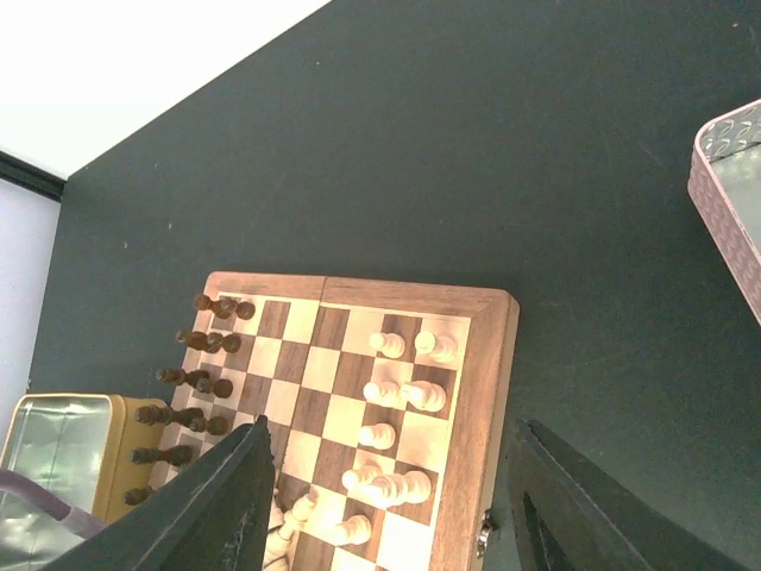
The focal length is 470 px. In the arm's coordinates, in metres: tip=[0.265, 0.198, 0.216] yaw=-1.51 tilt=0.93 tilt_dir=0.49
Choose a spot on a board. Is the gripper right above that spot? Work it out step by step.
Board: at (304, 362)
Spot straight below the gripper: (566, 458)
Error right in the picture ~ -0.171 m
Error up in the picture ~ 0.069 m
Picture right, in the arm's axes = (cos(yaw), sin(yaw)) = (cos(-1.51), sin(-1.51)) = (0.061, -0.998)
Picture up, in the arm's axes = (-sin(yaw), cos(yaw)) = (0.998, 0.061)
Move = error right * picture right + error up * picture up = -0.171 * (0.061, -0.998) + 0.069 * (0.998, 0.061) = (0.058, 0.175) m
Goal = tip + move = (0.265, 0.198) + (0.058, 0.175) = (0.323, 0.373) m
Distance to move = sqrt(0.058**2 + 0.175**2) = 0.184 m
Lined up (within 0.02 m)? 0.184 >= 0.02, so no
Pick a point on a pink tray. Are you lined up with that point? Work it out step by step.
Pink tray: at (733, 181)
Spot straight below the gripper: (566, 458)
Error right in the picture ~ 0.110 m
Error up in the picture ~ 0.145 m
Picture right, in the arm's axes = (cos(yaw), sin(yaw)) = (cos(-1.51), sin(-1.51)) = (0.061, -0.998)
Picture up, in the arm's axes = (-sin(yaw), cos(yaw)) = (0.998, 0.061)
Move = error right * picture right + error up * picture up = 0.110 * (0.061, -0.998) + 0.145 * (0.998, 0.061) = (0.151, -0.101) m
Goal = tip + move = (0.265, 0.198) + (0.151, -0.101) = (0.416, 0.097) m
Distance to move = sqrt(0.151**2 + (-0.101)**2) = 0.182 m
Lined up (within 0.02 m)? 0.182 >= 0.02, so no
